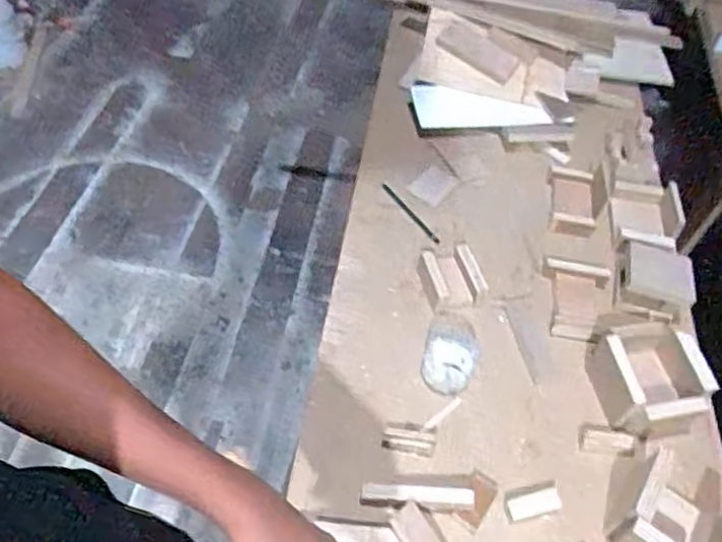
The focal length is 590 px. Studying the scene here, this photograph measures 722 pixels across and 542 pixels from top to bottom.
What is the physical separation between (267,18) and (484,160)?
1.357 metres

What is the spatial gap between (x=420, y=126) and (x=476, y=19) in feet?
0.826

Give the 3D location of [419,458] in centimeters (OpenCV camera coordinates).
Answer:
(7.0, 22.2, 69.7)

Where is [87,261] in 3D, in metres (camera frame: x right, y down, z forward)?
(-0.771, -0.027, 1.729)

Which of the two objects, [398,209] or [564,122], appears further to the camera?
[564,122]

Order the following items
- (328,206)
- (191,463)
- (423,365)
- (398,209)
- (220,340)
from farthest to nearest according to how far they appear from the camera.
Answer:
(328,206) > (220,340) > (398,209) > (423,365) > (191,463)

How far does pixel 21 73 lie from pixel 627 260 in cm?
207.1

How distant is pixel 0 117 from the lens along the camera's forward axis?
2.045 meters

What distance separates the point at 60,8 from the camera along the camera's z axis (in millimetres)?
2370

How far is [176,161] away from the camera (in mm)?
1929

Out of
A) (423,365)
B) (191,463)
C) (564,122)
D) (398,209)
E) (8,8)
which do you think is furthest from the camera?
(8,8)

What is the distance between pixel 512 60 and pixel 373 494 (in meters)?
0.794

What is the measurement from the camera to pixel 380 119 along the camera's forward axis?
104.5cm

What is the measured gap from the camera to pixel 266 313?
1678mm

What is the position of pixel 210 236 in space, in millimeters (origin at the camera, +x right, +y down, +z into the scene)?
(-446, -101, 1795)

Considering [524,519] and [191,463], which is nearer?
[191,463]

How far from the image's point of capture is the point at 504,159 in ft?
3.223

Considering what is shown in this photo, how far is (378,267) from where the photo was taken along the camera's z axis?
850 millimetres

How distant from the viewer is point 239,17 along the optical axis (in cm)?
210.2

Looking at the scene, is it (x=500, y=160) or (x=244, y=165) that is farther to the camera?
(x=244, y=165)

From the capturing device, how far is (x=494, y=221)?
3.000 feet

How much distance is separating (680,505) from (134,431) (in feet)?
1.936

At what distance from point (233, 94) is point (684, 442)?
6.276ft
